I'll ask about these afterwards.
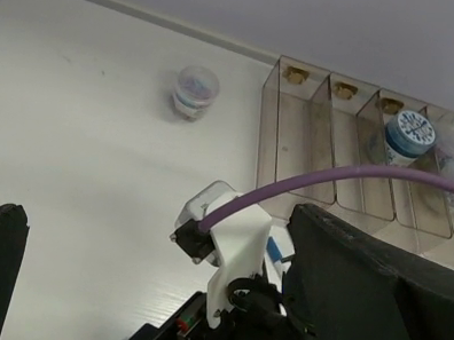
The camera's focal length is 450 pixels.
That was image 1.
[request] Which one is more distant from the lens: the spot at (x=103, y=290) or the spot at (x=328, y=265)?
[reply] the spot at (x=103, y=290)
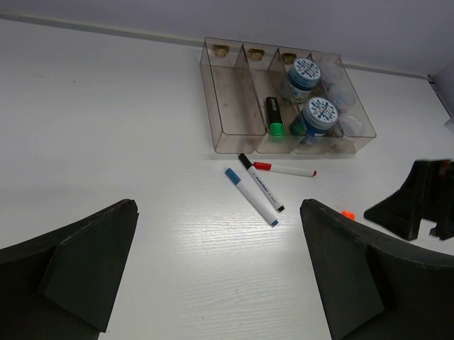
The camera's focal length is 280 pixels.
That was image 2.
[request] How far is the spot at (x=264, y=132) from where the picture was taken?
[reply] 47.2 centimetres
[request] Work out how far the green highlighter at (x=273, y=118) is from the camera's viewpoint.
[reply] 55.4 centimetres
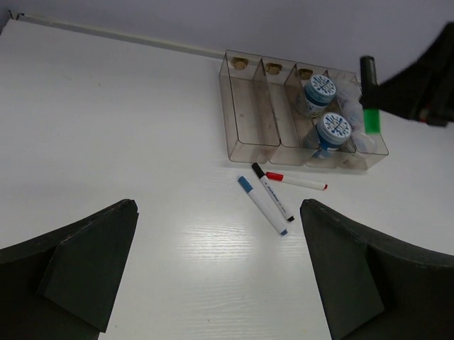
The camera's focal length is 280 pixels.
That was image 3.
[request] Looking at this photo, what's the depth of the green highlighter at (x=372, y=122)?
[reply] 35.9 centimetres
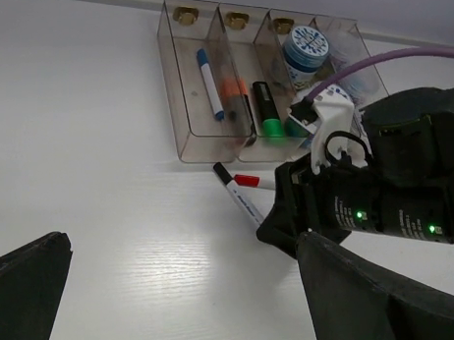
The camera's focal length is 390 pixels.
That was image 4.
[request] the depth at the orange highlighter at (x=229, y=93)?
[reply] 52.8 centimetres
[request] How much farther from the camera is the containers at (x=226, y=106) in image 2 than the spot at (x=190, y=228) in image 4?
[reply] 11.2 centimetres
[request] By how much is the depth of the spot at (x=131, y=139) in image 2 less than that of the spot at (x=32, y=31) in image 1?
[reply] 13.9 centimetres
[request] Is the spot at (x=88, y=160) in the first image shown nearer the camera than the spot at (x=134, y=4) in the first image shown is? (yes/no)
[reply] yes
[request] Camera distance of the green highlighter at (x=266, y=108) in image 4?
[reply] 55.5 centimetres
